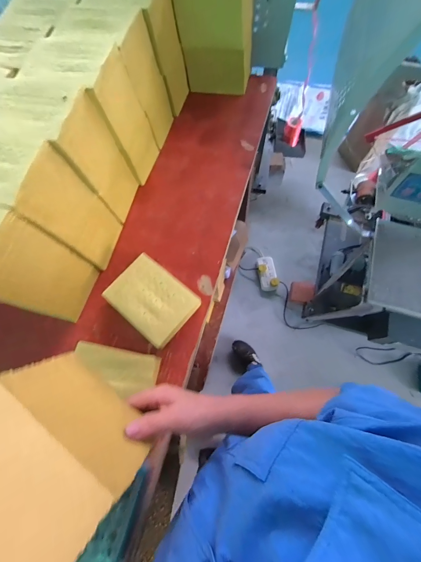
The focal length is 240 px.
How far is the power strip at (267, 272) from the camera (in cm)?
143.8
